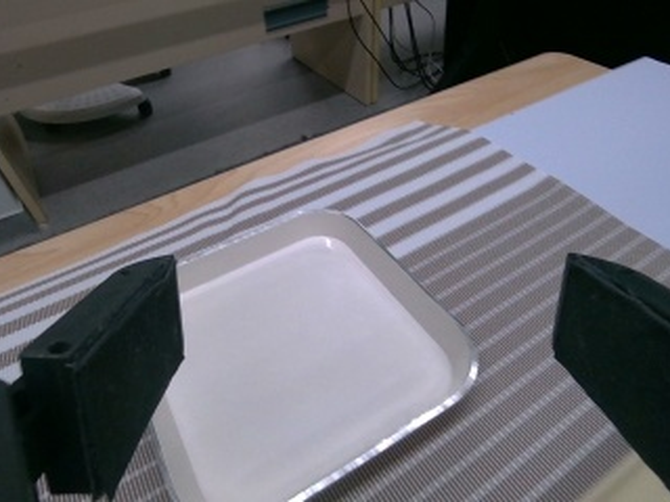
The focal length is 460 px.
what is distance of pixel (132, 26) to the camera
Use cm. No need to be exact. approx. 111 cm
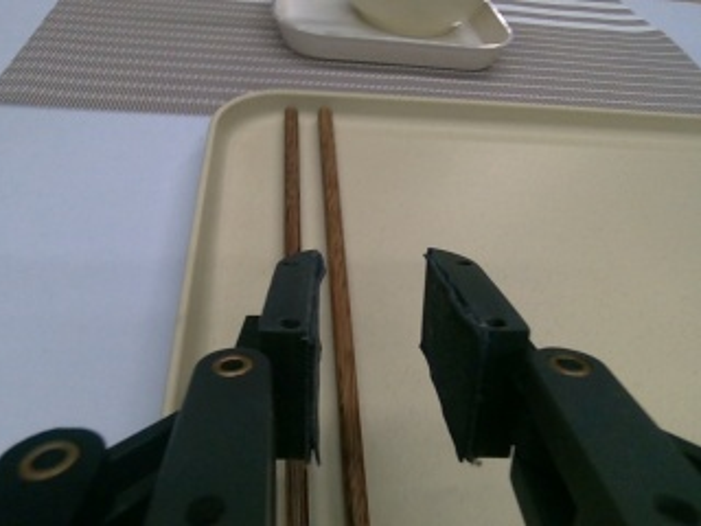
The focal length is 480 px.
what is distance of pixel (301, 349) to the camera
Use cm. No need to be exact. approx. 7 cm
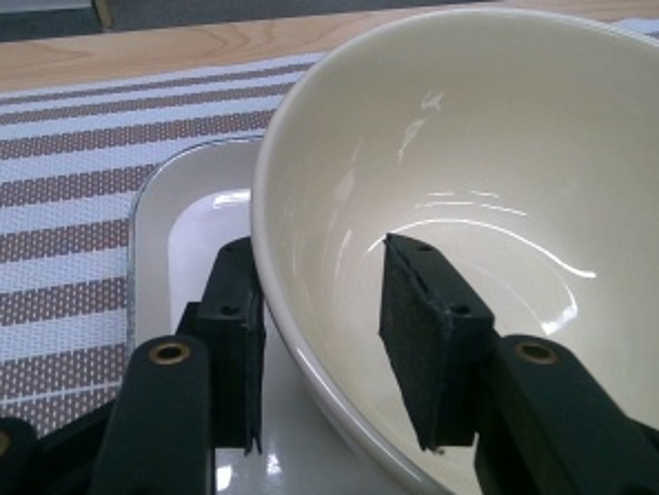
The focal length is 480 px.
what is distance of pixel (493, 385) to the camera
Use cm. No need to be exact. approx. 7 cm
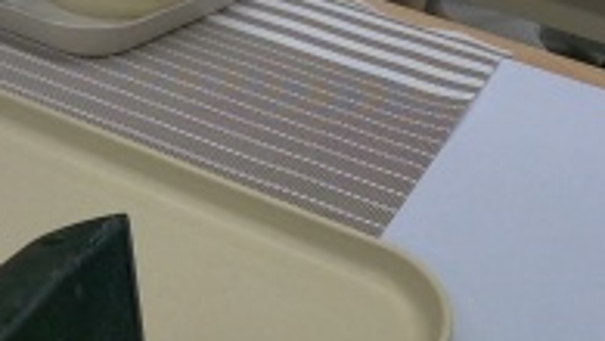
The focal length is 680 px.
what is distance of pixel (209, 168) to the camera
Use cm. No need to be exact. approx. 28 cm
